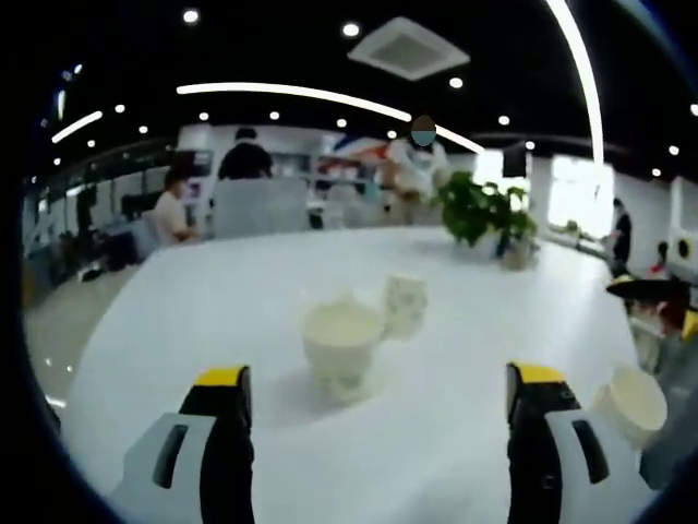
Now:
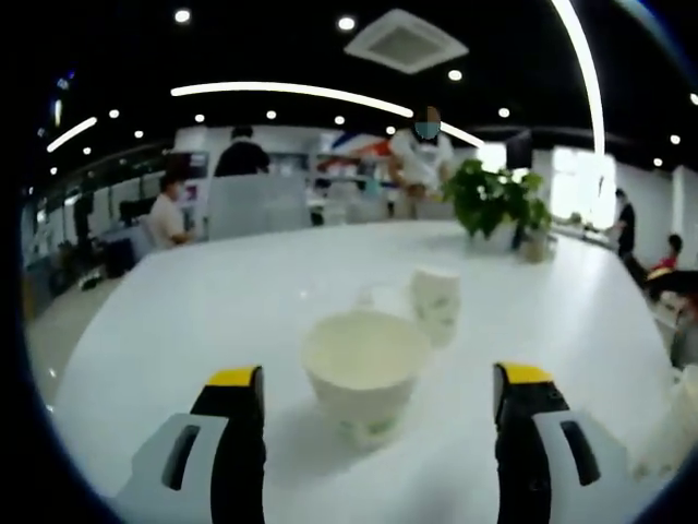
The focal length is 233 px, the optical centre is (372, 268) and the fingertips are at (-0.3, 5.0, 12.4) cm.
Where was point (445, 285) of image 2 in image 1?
[412, 286]
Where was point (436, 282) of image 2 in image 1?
[404, 283]
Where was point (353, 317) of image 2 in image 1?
[334, 306]
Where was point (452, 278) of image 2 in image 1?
[417, 281]
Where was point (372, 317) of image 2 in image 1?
[348, 307]
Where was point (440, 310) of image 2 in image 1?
[409, 307]
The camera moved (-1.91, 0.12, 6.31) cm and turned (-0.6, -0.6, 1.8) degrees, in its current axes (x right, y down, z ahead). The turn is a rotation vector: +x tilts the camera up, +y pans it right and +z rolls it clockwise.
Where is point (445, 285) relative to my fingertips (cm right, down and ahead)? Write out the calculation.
In image 1: (412, 286)
Lens distortion: too large to triangulate
Depth ≈ 22.9 cm
Right of the camera ≈ 7.4 cm
Down from the camera ≈ 1.7 cm
From the fingertips = (right, down, depth) - fingertips = (7.4, 1.7, 22.9) - (-0.3, 5.0, 12.4) = (7.7, -3.3, 10.5) cm
If I closed now, would that point be between the fingertips? no
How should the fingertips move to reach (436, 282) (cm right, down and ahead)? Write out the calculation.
In image 1: (404, 283)
Lens distortion: small
Corrected for the turn = (404, 283) rotated by (0.6, 0.6, -1.8) degrees = (407, 280)
Disparity in x = 407 - 436 = -29 px
Pixels from centre = 407 - 372 = 35 px
Depth = (focal length * move right - pixels from centre * move ahead) / disparity = (233 * (-1.91) - 35 * 6.31) / (-29) = (-445.03 - 220.85) / (-29) = -665.88 / (-29) = 23.0 cm
Right of the camera ≈ 6.5 cm
Down from the camera ≈ 1.4 cm
From the fingertips = (right, down, depth) - fingertips = (6.5, 1.4, 23.0) - (-0.3, 5.0, 12.4) = (6.8, -3.6, 10.6) cm
If I closed now, would that point be between the fingertips? no
